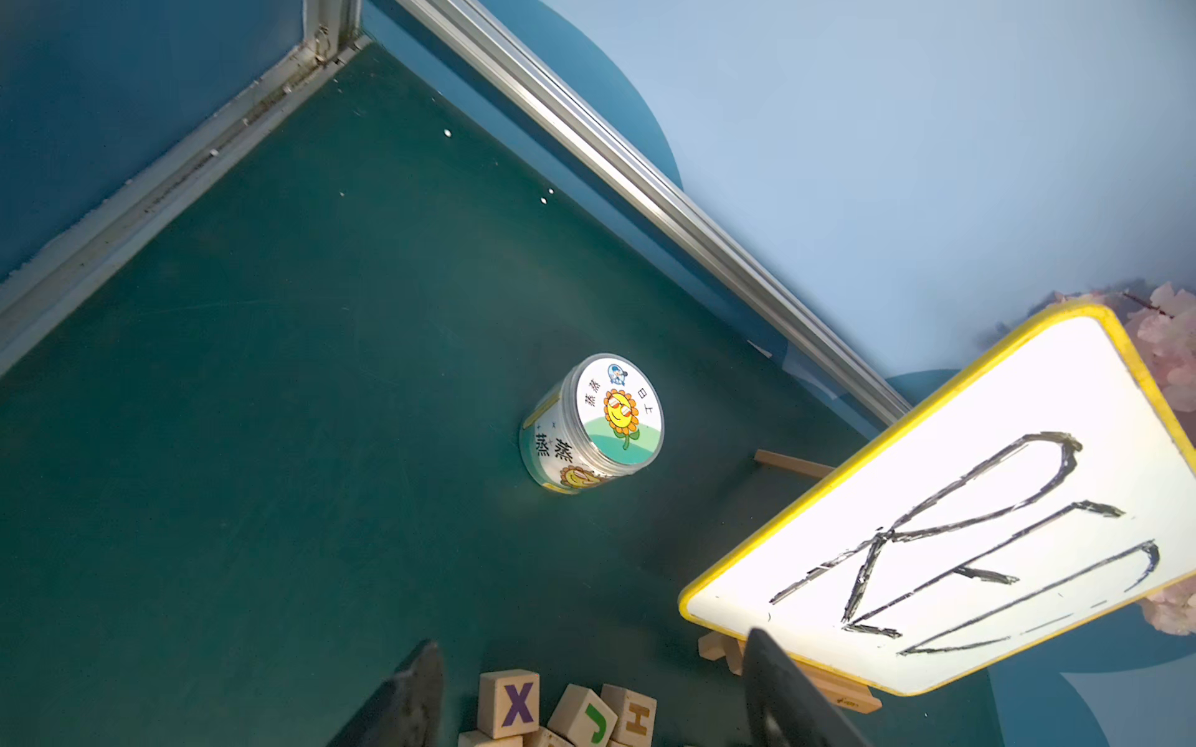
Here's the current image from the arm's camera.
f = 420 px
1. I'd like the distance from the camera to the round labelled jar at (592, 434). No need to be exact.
Roughly 27 cm
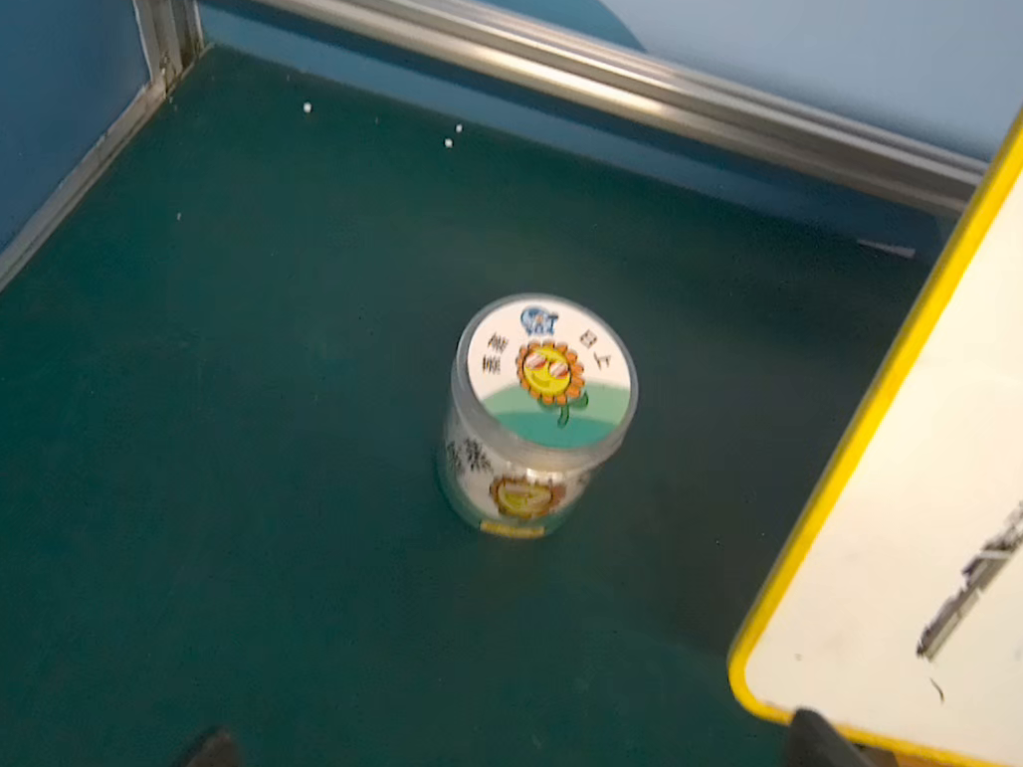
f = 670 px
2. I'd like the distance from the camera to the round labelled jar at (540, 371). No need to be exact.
Roughly 29 cm
